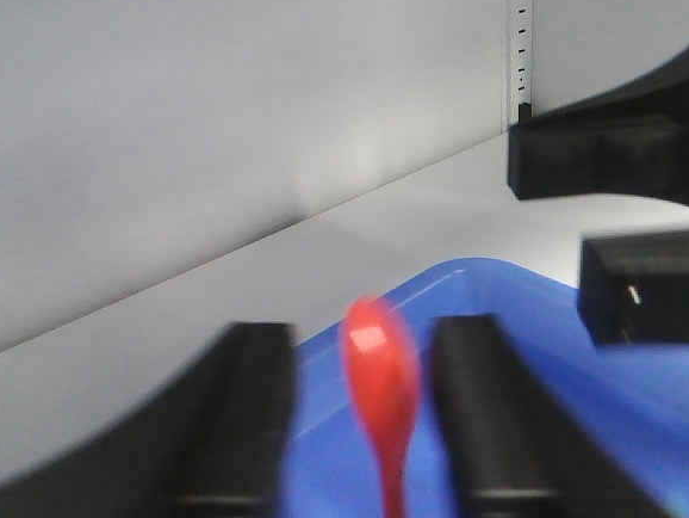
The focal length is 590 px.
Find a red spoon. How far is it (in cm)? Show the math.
Position in the image: (378, 344)
Edge pixels: (369, 297), (402, 477)
Size in the image = √((402 - 369)² + (477 - 297)²) = 183 px
Actual size ≈ 3.6 cm
Depth = focal length × actual size / size in the image = 590 × 3.6 / 183 = 11.6 cm
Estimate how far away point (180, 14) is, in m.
0.402
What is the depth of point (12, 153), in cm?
36.3
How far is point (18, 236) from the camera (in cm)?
37.8
